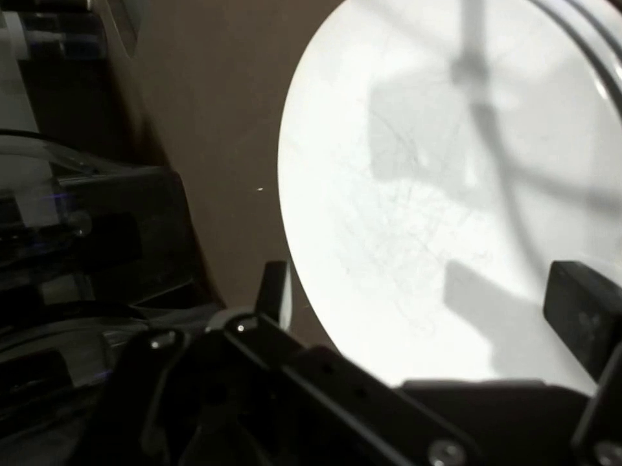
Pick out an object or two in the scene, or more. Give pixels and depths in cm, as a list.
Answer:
- top plate (407, 213): 22.8 cm

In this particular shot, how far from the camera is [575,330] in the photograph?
0.455ft

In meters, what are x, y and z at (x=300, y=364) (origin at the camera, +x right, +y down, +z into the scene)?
(-0.002, 0.026, 0.093)

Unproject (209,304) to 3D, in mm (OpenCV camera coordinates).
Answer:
(-114, 81, 543)

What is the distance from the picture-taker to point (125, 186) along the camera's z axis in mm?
540

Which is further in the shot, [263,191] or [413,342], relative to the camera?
[263,191]

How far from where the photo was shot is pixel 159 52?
51.9 cm

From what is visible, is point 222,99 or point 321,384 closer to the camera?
point 321,384

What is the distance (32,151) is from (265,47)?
289 mm

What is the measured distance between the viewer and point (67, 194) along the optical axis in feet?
1.690

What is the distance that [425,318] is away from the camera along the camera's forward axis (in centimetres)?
22.7

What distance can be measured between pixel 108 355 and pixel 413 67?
0.413 m

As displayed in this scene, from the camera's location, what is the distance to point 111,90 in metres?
0.718

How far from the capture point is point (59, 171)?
0.512 m

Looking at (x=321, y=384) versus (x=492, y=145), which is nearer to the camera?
(x=321, y=384)

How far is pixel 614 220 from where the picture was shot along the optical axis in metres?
0.148

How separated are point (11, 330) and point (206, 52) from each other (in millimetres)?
286

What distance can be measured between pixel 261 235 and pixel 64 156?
0.242 meters
